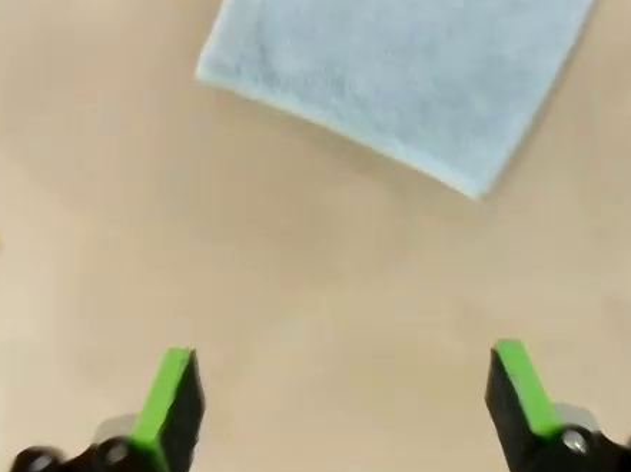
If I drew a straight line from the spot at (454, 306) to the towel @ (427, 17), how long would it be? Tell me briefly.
The 3D distance between the spot at (454, 306) and the towel @ (427, 17) comes to 16.3 cm.

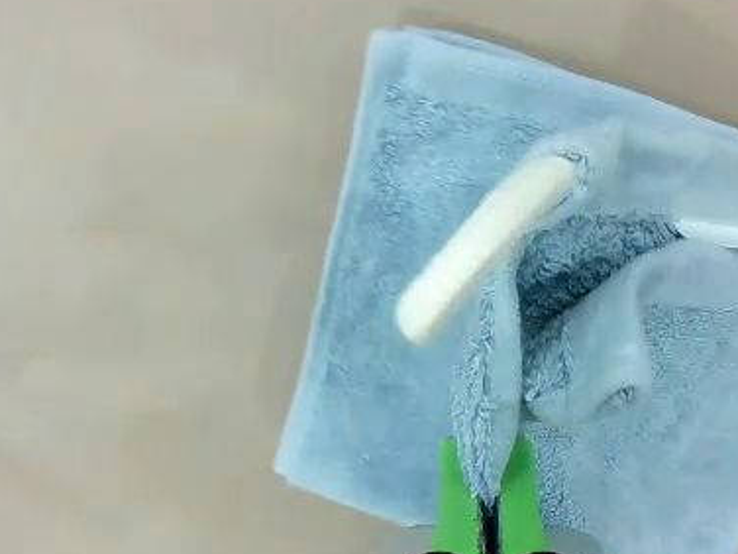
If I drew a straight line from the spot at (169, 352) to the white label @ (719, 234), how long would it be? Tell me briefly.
The 3D distance between the spot at (169, 352) and the white label @ (719, 234) comes to 20.5 cm.

